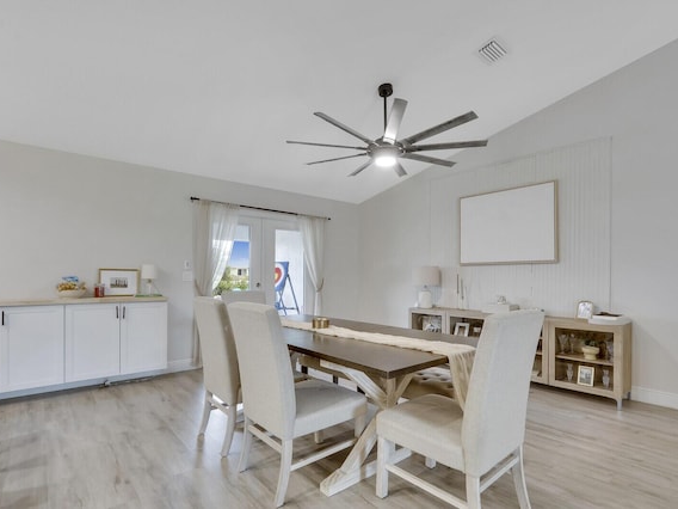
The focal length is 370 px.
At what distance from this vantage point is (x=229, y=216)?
484 cm

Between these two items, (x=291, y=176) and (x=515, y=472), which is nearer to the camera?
(x=515, y=472)

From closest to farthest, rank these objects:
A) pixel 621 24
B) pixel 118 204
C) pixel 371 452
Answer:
pixel 371 452, pixel 621 24, pixel 118 204

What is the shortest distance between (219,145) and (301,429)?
3.29m

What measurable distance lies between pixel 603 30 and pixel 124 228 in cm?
510

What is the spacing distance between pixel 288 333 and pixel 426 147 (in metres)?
1.70

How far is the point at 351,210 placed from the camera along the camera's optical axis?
6.32 m

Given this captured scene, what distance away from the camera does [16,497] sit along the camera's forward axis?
77.3 inches

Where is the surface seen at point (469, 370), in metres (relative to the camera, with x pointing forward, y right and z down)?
(2.02, 0.72, 0.64)

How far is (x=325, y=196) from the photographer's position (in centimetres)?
591

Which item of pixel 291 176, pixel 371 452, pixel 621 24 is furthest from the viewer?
pixel 291 176

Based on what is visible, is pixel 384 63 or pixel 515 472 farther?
pixel 384 63

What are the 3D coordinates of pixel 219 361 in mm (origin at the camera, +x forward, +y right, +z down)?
(2478, -804, 716)

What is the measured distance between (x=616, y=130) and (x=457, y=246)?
2.09m

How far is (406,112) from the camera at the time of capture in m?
3.97

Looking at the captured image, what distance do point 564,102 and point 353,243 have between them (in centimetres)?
354

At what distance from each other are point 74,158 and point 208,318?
2.79 m

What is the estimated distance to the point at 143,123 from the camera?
3615 millimetres

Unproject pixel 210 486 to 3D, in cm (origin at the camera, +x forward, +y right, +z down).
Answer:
(205, -71, 129)

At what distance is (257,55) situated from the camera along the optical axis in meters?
2.93

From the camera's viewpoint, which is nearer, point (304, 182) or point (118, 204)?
point (118, 204)

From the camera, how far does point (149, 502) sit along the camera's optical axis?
1915 millimetres

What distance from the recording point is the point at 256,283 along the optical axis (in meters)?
5.20
